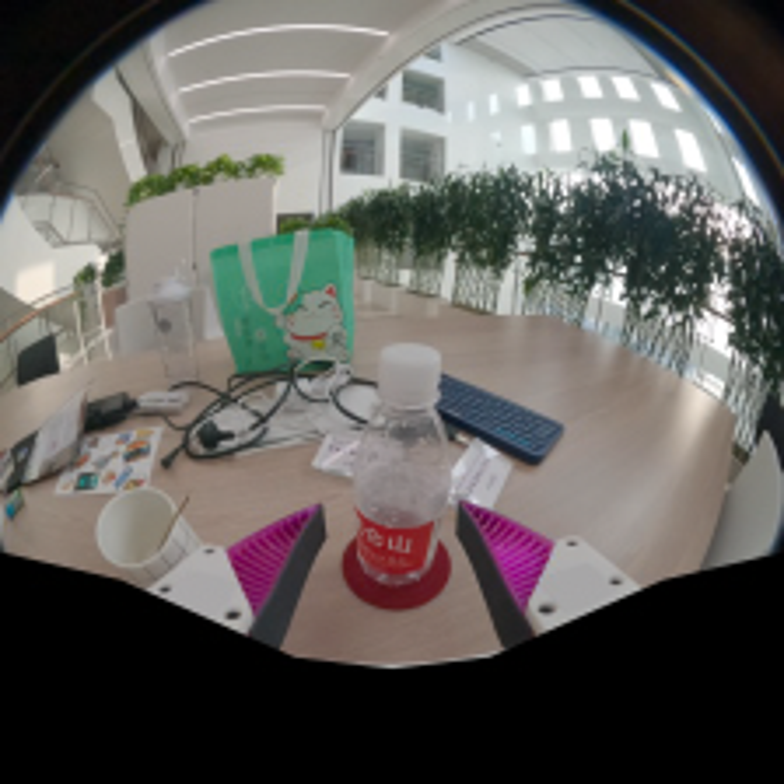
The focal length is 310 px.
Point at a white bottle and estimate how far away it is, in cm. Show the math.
Pixel: (400, 470)
Opposite edges: (355, 463), (446, 463)
Size in the image = 446 - 355 = 91 px
Physical size ≈ 4.6 cm
Depth = focal length * physical size / size in the image = 310 * 4.6 / 91 = 15.7 cm
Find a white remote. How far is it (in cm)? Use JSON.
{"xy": [152, 400], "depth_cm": 38.5}
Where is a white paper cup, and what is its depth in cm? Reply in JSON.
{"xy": [148, 512], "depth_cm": 16.9}
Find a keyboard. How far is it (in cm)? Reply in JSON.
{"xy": [523, 435], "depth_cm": 36.9}
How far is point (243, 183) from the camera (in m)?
1.919
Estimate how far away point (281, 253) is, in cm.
44.5
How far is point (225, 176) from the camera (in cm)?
190.6
